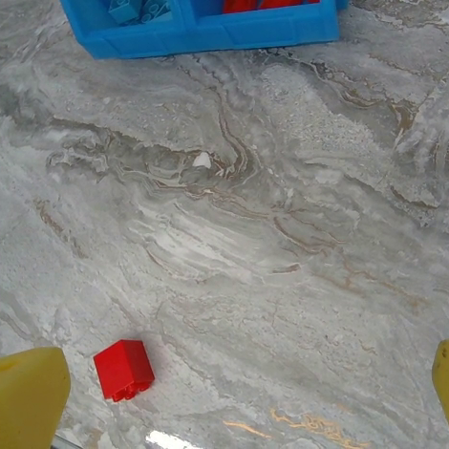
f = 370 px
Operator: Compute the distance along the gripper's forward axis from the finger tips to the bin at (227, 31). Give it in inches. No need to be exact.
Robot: 14
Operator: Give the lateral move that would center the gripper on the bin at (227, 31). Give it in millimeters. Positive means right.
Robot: -19
